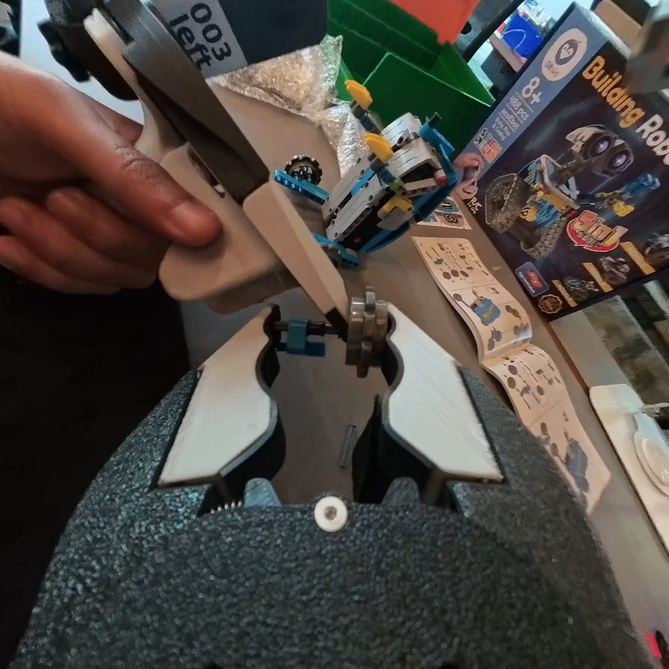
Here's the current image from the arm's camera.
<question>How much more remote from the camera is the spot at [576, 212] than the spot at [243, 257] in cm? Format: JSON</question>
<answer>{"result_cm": 27.2}</answer>
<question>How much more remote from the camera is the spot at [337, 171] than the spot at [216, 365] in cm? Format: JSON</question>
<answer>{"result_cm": 26.8}</answer>
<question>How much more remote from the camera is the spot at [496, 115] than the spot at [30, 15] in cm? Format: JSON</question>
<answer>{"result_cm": 17.4}</answer>
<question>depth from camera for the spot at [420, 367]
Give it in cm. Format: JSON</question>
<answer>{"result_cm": 9.1}</answer>
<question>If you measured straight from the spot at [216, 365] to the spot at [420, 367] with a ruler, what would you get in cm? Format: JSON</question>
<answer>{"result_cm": 6.7}</answer>
